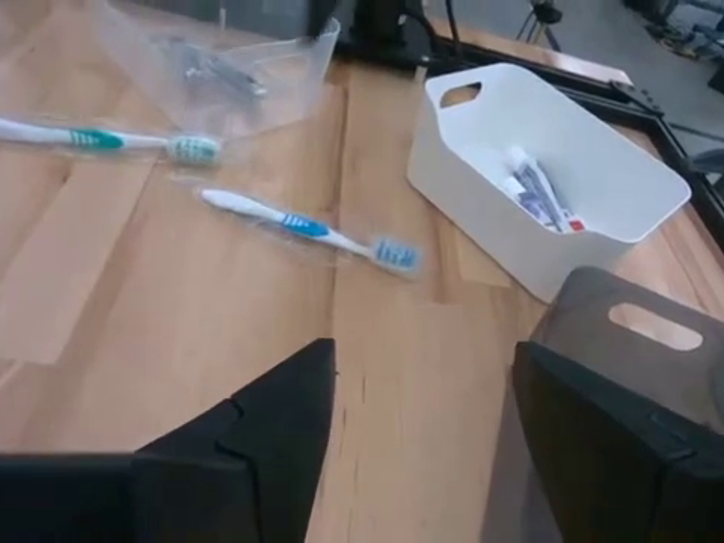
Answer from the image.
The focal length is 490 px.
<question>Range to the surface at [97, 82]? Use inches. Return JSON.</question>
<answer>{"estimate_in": 16.2}</answer>
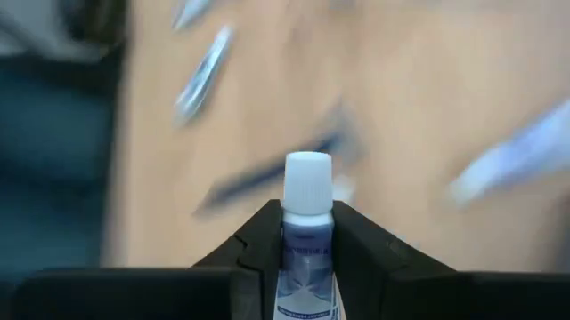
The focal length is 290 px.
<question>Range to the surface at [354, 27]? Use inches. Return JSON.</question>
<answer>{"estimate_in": 9.4}</answer>
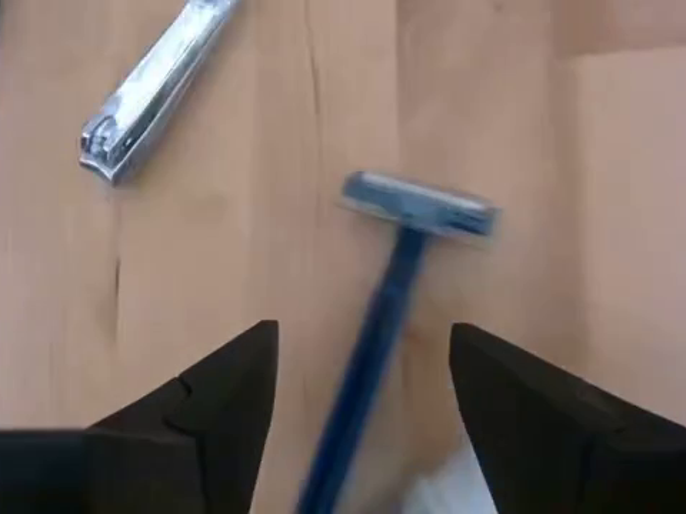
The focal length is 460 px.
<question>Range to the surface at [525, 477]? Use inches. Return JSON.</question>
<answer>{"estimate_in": 2.9}</answer>
